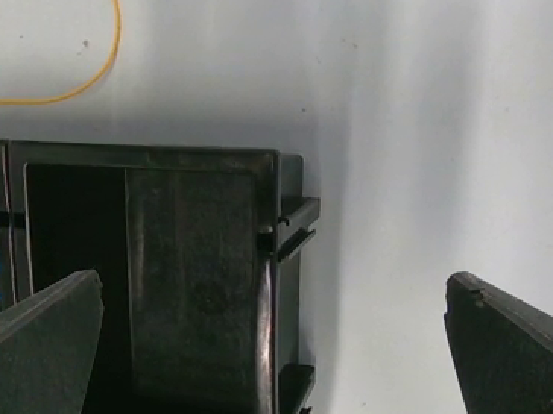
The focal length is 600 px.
Which one is farther, camera-wise: the spot at [266, 196] or the spot at [444, 35]?
The spot at [444, 35] lies farther out.
How far is the spot at [245, 205] away from the spot at [512, 93]? (Unit: inches)
Straight line: 5.4in.
how far away is the spot at [512, 93] from the camera in this shot
(Unit: inches)
It's about 10.4in away.
Now find how far the spot at [113, 364] is from the spot at [444, 35]. (Unit: inches)
About 9.4in apart.
